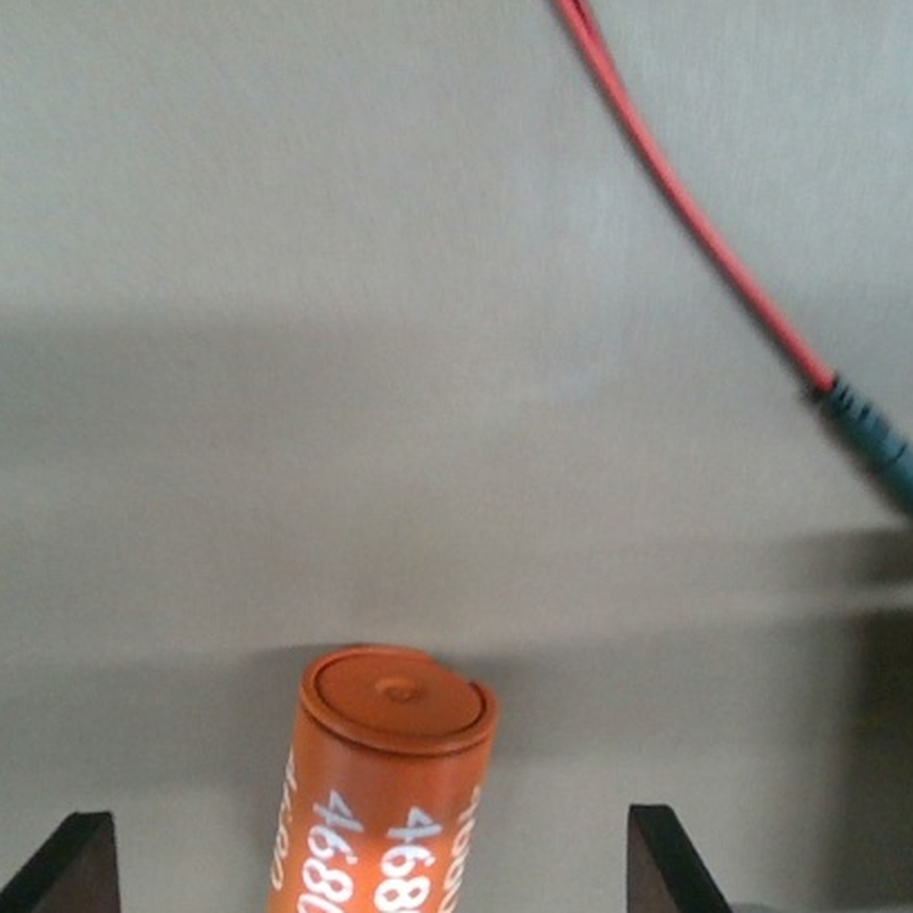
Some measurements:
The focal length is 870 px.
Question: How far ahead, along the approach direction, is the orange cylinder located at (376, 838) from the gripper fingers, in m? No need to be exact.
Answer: Around 0.02 metres.

